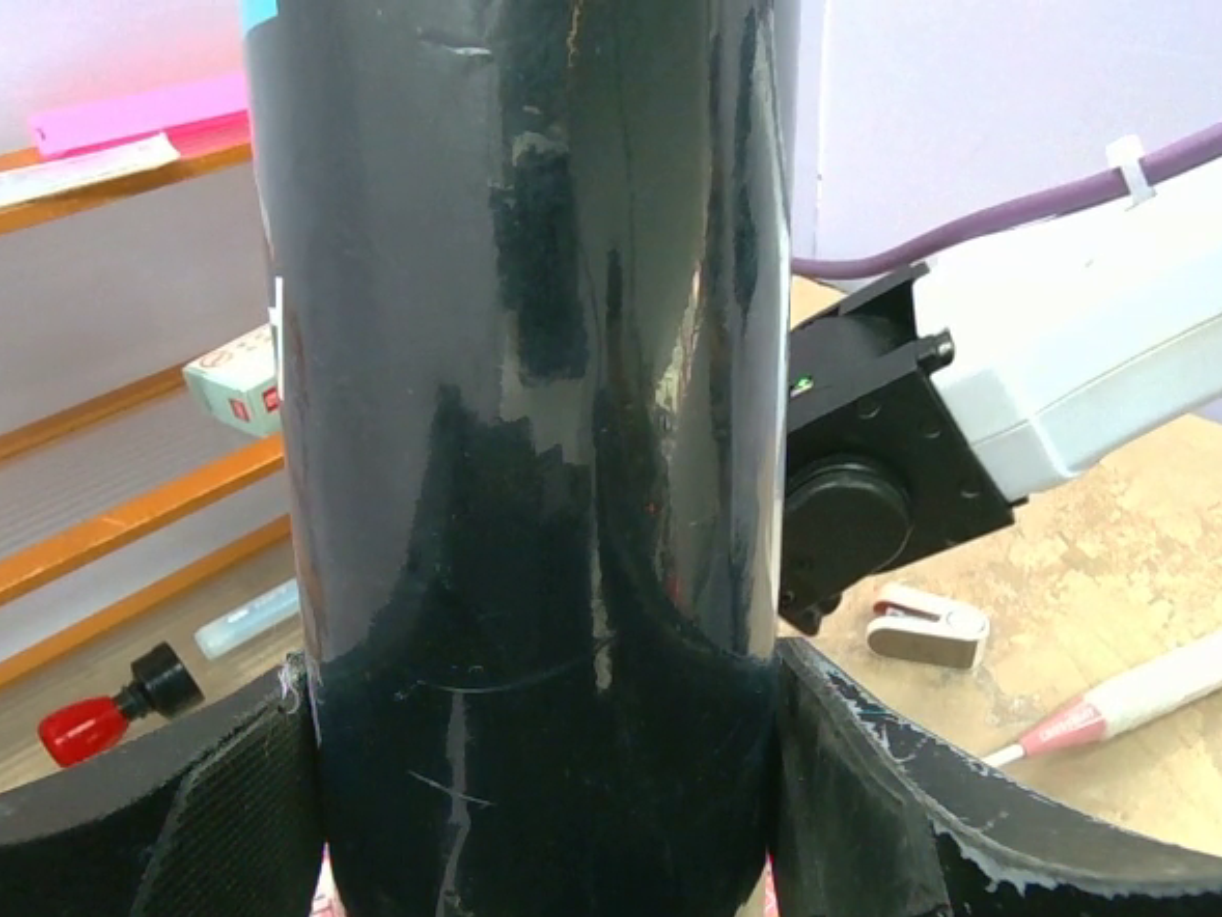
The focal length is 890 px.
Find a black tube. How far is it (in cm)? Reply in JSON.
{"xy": [519, 150], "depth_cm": 8.2}
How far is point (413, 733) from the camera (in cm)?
10.1
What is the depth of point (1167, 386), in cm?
21.3
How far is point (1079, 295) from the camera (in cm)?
20.8
